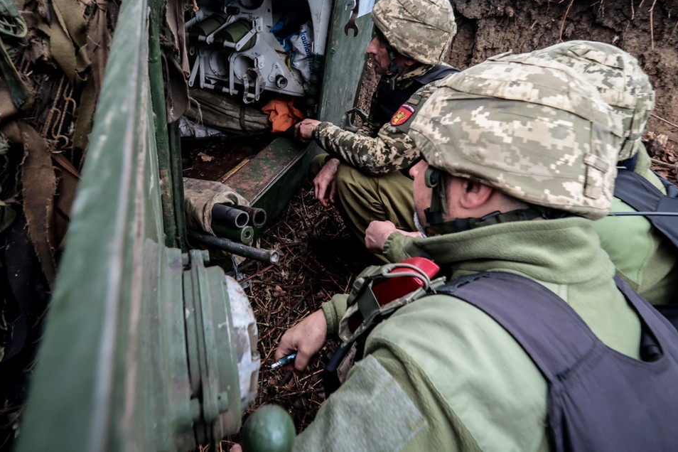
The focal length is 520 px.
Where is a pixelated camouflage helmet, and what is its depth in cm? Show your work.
Location: (523, 133)
Edge pixels: (424, 103), (615, 163)
Size in pixels = sqrt((615 - 424)**2 + (163 - 103)**2) = 200 px
True size ~ 28.5 cm
Distance = focal length * true size / size in pixels = 520 * 28.5 / 200 = 74.1 cm
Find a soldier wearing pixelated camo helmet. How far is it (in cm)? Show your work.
Location: (507, 294)
Edge pixels: (500, 448), (514, 62)
Size in pixels = sqrt((514 - 500)**2 + (448 - 62)**2) = 386 px
True size ~ 48.9 cm
Distance = focal length * true size / size in pixels = 520 * 48.9 / 386 = 65.9 cm
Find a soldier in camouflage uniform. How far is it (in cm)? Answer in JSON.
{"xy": [639, 235], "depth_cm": 100.7}
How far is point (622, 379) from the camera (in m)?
0.587
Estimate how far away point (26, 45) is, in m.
0.857
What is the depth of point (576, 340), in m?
0.592
